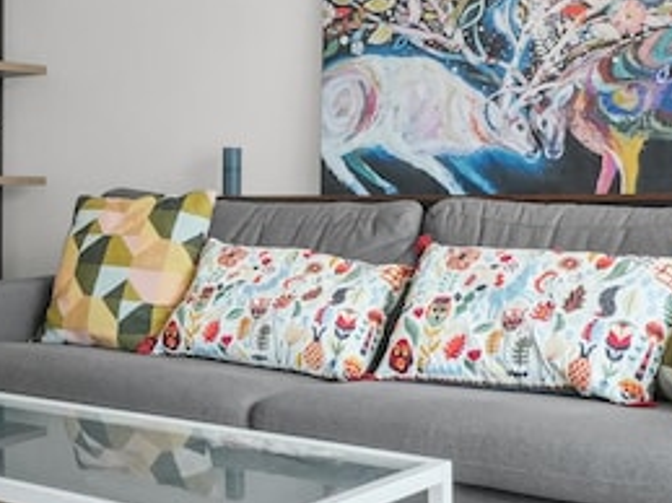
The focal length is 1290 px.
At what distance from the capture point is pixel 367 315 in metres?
3.05

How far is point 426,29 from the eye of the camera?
3633 mm

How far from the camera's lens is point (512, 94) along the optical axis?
138 inches

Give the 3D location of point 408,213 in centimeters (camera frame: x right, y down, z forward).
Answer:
(18, -10, 336)

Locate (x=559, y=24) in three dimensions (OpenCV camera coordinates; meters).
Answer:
(0.58, -0.60, 3.44)

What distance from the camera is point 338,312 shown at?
3057 mm

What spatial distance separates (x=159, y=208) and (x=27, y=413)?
1.29 metres

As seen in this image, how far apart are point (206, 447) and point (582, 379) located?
0.88m

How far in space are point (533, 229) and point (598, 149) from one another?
39 cm

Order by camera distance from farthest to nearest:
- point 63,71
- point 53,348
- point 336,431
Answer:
point 63,71 → point 53,348 → point 336,431

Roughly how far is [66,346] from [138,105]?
1.11 metres

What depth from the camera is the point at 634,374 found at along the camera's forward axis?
2.66 meters

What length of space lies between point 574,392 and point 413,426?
358 millimetres

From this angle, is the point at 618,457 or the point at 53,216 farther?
the point at 53,216

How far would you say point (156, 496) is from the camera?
1838mm

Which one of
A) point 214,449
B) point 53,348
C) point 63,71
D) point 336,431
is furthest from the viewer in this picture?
point 63,71

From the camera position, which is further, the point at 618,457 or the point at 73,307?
the point at 73,307

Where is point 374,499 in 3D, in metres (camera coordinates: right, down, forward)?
(0.05, 0.35, 1.87)

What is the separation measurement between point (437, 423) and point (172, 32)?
2070 millimetres

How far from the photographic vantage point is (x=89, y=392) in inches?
121

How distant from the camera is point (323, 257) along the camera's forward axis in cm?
325

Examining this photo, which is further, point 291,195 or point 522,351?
point 291,195

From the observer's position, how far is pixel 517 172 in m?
3.51
